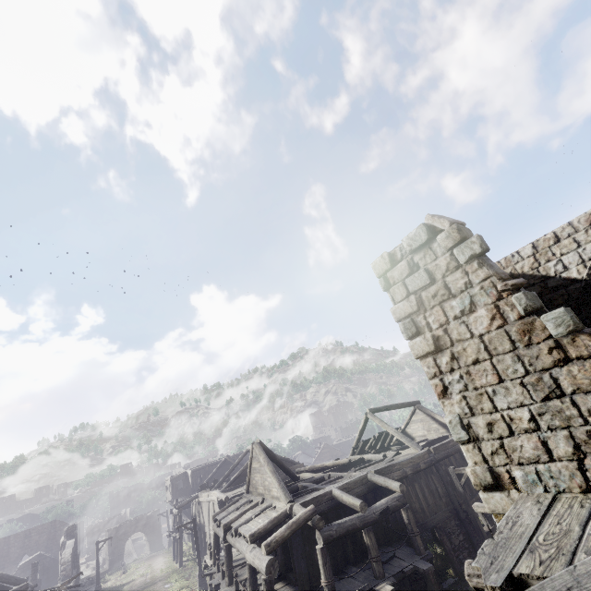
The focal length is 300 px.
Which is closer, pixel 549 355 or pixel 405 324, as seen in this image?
pixel 549 355

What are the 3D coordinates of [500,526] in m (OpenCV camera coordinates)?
(2.81, 3.17, 4.05)

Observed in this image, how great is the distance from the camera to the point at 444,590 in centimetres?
1438

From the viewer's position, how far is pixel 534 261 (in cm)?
918

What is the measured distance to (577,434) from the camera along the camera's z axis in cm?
428

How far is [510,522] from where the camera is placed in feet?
13.4

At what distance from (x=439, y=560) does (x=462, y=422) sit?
1779cm

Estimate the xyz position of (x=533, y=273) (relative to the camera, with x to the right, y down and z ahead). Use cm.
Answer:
(739, -67, 919)

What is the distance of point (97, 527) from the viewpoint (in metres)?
67.1

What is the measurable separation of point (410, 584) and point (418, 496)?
3765mm

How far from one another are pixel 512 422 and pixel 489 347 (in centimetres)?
124

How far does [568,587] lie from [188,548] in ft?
153

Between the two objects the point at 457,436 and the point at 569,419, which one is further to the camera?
the point at 457,436

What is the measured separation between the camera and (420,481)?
1695 centimetres

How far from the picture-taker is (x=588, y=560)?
2.86 m

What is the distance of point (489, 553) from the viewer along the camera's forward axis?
359cm

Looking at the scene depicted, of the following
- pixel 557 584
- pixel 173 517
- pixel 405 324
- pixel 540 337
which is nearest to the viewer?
pixel 557 584

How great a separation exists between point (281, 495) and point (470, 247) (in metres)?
15.2

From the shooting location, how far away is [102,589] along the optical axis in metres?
31.6

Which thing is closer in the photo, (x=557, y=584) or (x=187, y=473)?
(x=557, y=584)

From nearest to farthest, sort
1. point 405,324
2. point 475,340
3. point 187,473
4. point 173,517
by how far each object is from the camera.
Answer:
1. point 475,340
2. point 405,324
3. point 173,517
4. point 187,473

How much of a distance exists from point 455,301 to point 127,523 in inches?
2484

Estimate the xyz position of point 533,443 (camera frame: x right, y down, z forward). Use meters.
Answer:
(3.77, 2.35, 4.68)
